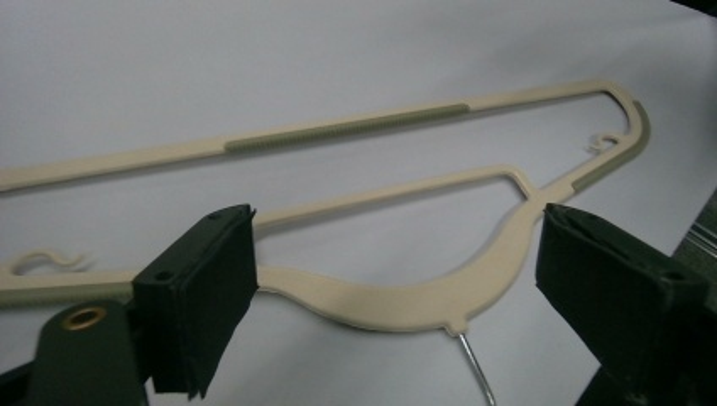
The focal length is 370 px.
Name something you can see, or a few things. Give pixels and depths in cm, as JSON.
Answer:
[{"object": "thin metal hook", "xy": [479, 373], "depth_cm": 14.2}]

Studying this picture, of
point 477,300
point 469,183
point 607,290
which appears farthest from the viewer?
point 469,183

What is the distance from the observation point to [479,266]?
16.7 cm

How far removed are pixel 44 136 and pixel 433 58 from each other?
25.2 cm

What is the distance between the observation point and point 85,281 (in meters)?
0.144

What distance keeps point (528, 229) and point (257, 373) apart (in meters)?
0.139

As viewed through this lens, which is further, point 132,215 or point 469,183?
point 469,183

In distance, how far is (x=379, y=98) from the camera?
0.243m

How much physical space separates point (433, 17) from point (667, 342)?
1.052 ft

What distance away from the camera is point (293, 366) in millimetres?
137

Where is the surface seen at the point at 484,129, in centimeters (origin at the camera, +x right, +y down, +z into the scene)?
(8.0, -4.7, 23.4)

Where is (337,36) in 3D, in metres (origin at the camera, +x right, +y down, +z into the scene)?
(-0.017, -0.131, 0.288)

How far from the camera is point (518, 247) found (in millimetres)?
174

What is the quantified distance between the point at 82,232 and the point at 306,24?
0.724ft

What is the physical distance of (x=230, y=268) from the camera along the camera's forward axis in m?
0.081

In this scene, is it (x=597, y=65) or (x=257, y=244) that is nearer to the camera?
(x=257, y=244)

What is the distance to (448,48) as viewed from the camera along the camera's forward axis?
0.957 feet

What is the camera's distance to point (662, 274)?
0.208ft
